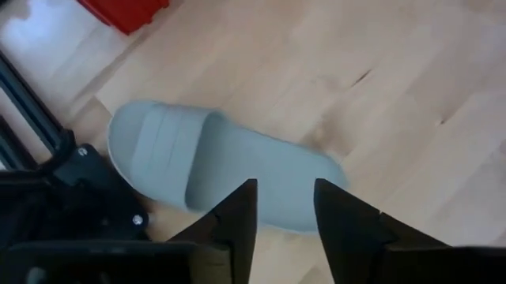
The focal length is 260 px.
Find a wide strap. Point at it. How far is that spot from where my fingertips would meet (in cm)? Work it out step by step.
Where the fingertips would meet: pixel (279, 188), depth: about 11.0 cm
Wide strap: pixel (172, 123), depth: about 23.4 cm
Ahead = object depth - fingertip depth = 23.4 - 11.0 = 12.4 cm
Right of the fingertips: about -8.6 cm
Down from the fingertips: about -3.8 cm
Straight-line distance = sqrt(ahead^2 + right^2 + down^2) = sqrt(12.4^2 + (-8.6)^2 + (-3.8)^2) = 15.6 cm
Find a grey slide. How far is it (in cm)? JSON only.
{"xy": [185, 154], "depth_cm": 21.9}
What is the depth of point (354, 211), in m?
0.07
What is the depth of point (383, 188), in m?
0.25
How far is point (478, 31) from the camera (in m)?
0.26
